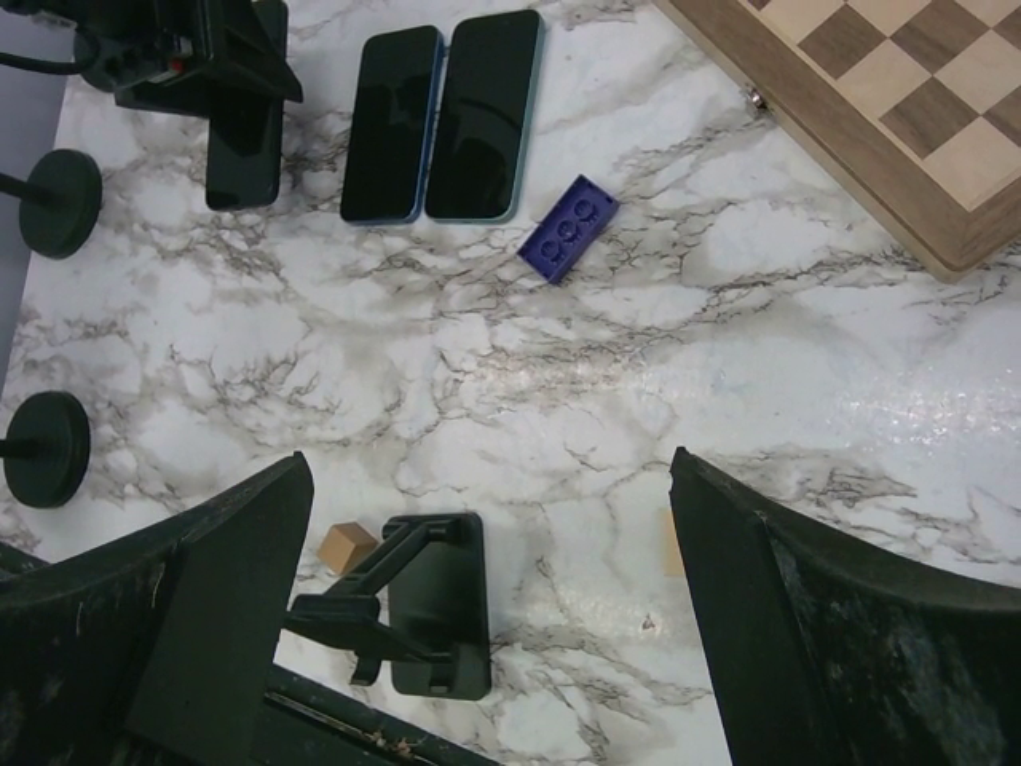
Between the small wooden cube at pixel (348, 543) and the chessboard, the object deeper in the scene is the small wooden cube.
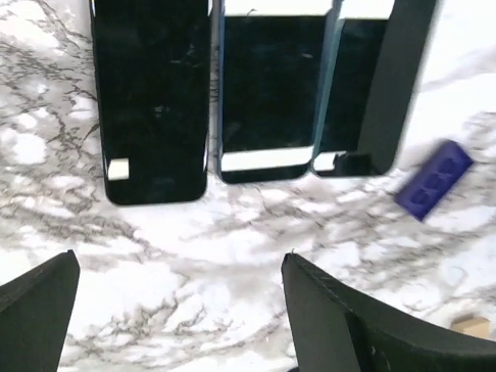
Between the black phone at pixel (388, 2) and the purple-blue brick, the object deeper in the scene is the purple-blue brick.
